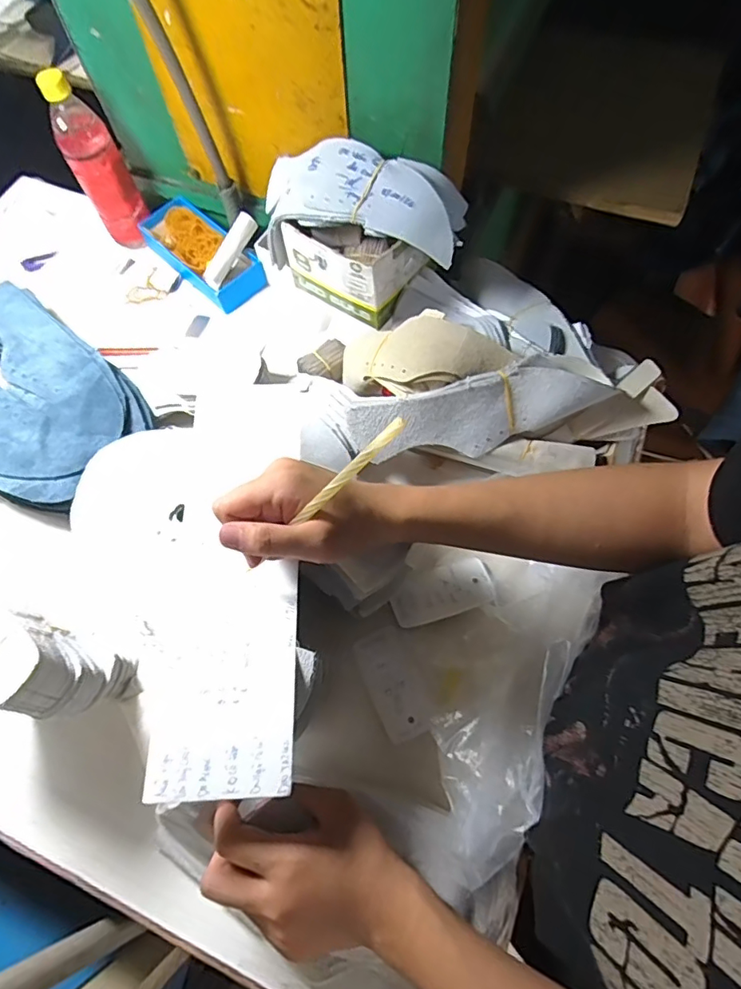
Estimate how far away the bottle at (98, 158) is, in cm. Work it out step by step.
Endpoints: (45, 70), (141, 247)
Actual size ≈ 25.6 cm
Apparent size = √((141 - 45)² + (247 - 70)²) = 201 px
Focal length ≈ 520 px
Depth = focal length · actual size / apparent size = 520 · 25.6 / 201 = 66.2 cm
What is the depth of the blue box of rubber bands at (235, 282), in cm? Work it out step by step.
Endpoints: (151, 213), (254, 297)
Actual size ≈ 18.1 cm
Apparent size = √((254 - 151)² + (297 - 213)²) = 133 px
Depth = focal length · actual size / apparent size = 520 · 18.1 / 133 = 70.8 cm
